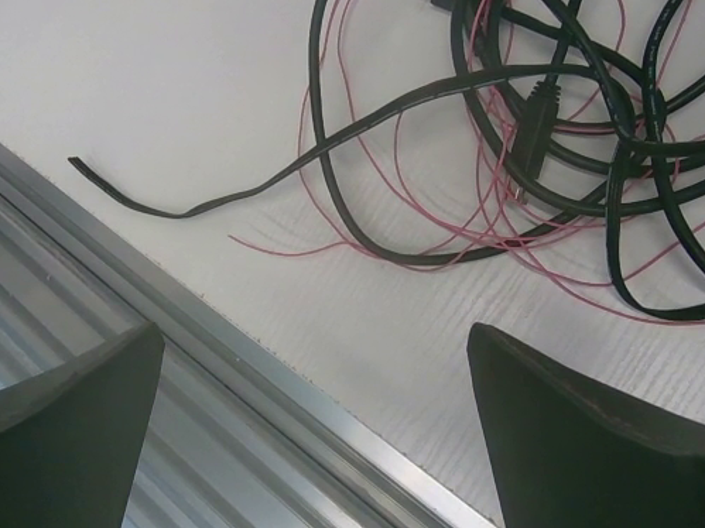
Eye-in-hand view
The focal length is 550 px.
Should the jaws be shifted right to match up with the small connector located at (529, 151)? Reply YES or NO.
YES
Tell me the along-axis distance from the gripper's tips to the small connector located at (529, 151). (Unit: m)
Something like 0.113 meters.
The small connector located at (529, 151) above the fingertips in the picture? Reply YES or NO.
YES.
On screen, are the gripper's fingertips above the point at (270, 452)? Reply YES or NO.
YES.
